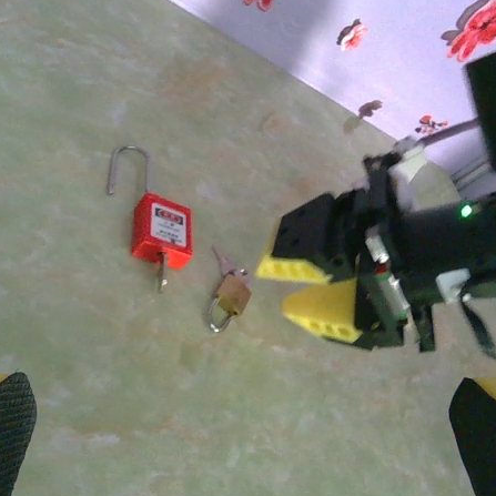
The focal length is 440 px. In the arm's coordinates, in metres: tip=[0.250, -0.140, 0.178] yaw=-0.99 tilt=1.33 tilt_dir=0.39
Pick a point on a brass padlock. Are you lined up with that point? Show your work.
Brass padlock: pixel (233, 294)
Going straight down, the gripper lands: below the image
Error right in the image: about 0.106 m
Error up in the image: about 0.156 m
Image right, in the arm's axes = (cos(yaw), sin(yaw)) = (cos(-0.99), sin(-0.99)) = (0.549, -0.836)
Image up, in the arm's axes = (-sin(yaw), cos(yaw)) = (0.836, 0.549)
Move = error right * image right + error up * image up = 0.106 * (0.549, -0.836) + 0.156 * (0.836, 0.549) = (0.189, -0.003) m
Goal = tip + move = (0.250, -0.140) + (0.189, -0.003) = (0.439, -0.143) m
Length of the move = sqrt(0.189^2 + (-0.003)^2) = 0.189 m
Lined up (within 0.02 m)? 0.189 >= 0.02, so no
